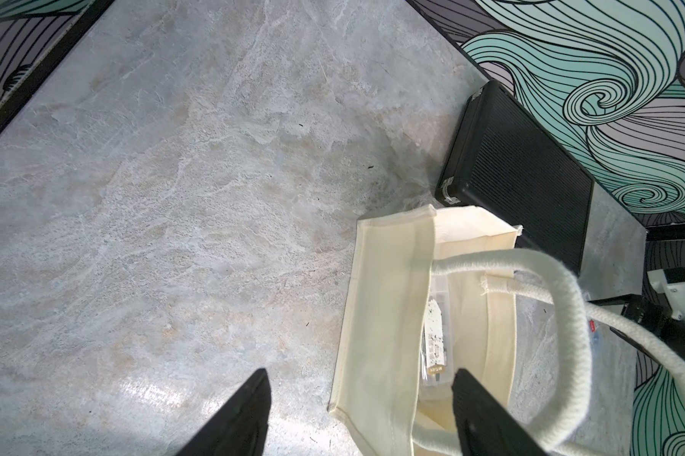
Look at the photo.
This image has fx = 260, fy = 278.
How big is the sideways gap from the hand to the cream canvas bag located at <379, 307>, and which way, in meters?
0.020 m to the right
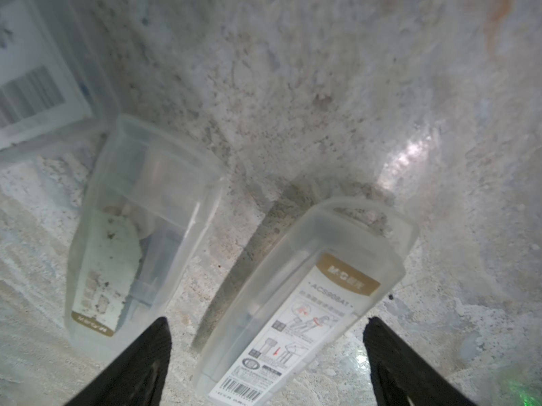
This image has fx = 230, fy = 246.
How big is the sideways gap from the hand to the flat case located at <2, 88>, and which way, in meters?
0.081 m to the left
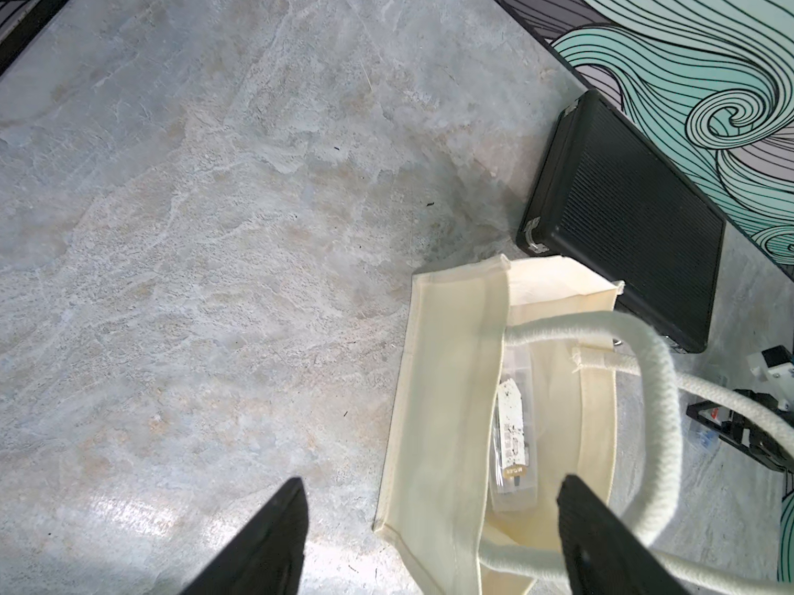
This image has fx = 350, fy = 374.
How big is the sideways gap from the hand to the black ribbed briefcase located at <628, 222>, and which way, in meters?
0.247 m to the right
